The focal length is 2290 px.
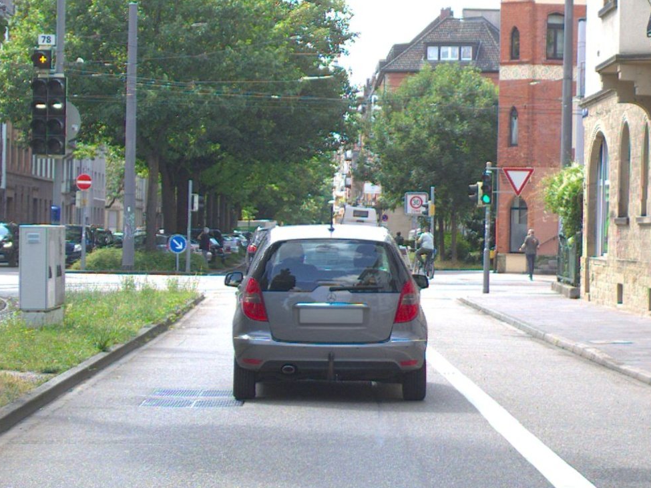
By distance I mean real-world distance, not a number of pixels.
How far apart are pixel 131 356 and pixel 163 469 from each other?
39.8 feet

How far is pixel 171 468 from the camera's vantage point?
14.3 meters

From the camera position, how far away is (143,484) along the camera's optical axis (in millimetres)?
13338

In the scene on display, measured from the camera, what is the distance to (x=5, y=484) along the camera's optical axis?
44.0 feet

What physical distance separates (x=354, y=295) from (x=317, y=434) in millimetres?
3182

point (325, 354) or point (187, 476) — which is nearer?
point (187, 476)

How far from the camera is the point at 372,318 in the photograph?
1995 centimetres

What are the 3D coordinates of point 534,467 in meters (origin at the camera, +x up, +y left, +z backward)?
(-1.44, -1.35, -14.75)

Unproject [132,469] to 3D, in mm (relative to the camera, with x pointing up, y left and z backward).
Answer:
(-1391, 1197, -14219)

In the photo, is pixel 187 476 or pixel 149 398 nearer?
pixel 187 476

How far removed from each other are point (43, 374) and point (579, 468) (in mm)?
8432

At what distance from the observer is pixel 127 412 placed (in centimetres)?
1887

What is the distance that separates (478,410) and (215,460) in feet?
16.9

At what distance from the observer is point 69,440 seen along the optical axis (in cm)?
1624

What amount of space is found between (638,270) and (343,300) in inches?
1056

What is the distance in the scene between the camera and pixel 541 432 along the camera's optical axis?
17583mm

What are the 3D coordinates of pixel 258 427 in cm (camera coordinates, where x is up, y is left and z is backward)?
(-138, 51, -1740)

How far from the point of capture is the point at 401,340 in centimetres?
1989

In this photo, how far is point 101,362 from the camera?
2425cm

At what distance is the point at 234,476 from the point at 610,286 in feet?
125
